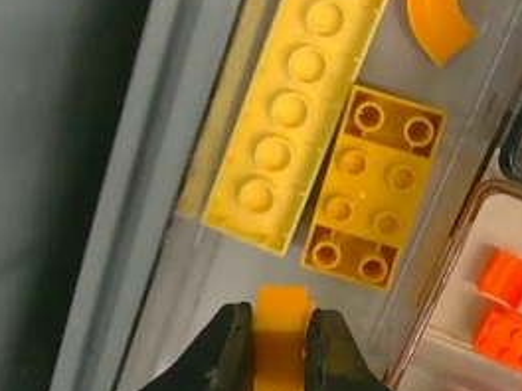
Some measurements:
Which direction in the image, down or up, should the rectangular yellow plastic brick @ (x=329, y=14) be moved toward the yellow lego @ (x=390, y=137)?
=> Down
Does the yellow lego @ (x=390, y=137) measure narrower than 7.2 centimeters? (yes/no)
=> Yes
